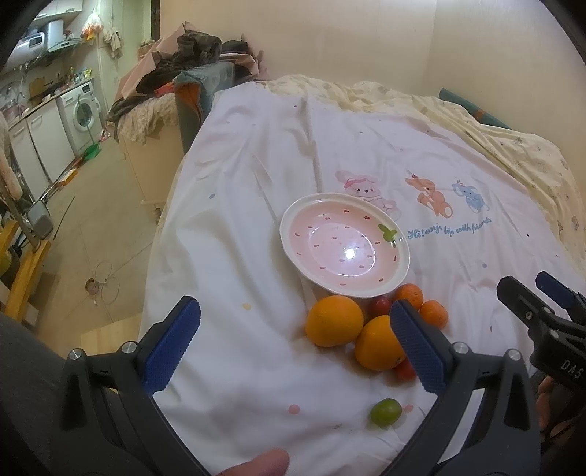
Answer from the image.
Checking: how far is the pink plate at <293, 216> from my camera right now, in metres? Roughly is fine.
0.34 m

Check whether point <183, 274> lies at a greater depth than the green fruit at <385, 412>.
Yes

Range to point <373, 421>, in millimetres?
155 mm

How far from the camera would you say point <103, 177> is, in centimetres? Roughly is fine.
123 cm

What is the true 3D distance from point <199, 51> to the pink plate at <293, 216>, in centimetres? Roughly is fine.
75 cm

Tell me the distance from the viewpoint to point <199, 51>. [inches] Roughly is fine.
22 in

